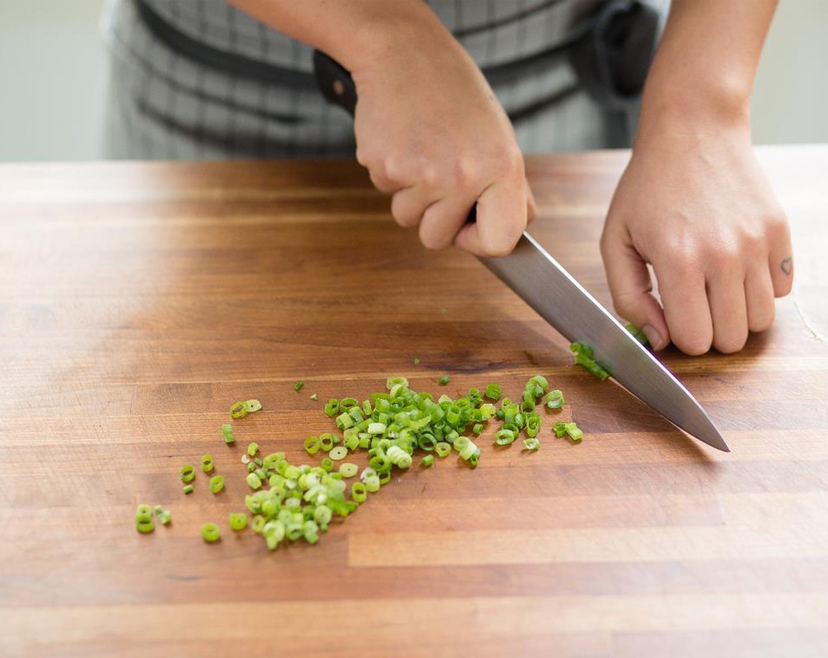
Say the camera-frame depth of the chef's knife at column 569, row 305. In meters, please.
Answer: 0.728 m
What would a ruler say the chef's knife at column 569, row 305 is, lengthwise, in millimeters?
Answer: 300 mm
